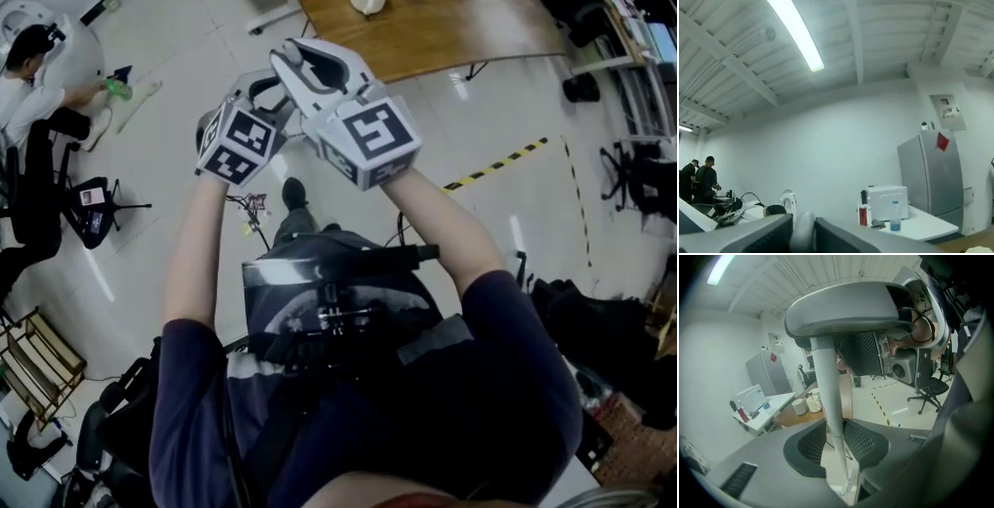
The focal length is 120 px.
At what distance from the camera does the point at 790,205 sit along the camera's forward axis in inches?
54.97

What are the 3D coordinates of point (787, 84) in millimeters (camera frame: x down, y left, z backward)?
(-834, 908, -2297)

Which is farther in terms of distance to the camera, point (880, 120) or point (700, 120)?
point (700, 120)

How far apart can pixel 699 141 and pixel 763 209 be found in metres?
4.091

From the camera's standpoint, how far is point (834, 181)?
5.652 ft

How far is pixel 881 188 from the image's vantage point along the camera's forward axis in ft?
3.679

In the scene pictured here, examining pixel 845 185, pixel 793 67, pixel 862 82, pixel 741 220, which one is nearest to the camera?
pixel 741 220

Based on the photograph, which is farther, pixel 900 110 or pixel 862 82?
pixel 862 82

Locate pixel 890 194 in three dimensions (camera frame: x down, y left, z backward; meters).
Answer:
(0.504, -0.444, -0.884)

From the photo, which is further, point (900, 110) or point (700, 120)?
point (700, 120)

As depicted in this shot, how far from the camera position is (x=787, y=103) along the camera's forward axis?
8.082 ft

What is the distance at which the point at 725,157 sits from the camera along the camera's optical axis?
223.8 centimetres

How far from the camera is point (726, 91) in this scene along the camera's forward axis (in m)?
1.950

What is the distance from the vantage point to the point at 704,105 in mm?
2005

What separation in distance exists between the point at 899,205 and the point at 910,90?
1.905 m

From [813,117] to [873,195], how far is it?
64.96 inches

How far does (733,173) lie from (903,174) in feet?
10.632

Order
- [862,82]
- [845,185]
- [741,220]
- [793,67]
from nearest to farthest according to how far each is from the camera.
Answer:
[741,220]
[845,185]
[793,67]
[862,82]

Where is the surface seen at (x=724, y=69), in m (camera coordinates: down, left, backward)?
(-1.075, 1.770, -1.532)

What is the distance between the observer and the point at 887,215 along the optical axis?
2.693 ft

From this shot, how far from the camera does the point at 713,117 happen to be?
7.383ft

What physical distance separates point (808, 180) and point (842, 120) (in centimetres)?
112.3

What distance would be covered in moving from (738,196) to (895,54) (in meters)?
4.006
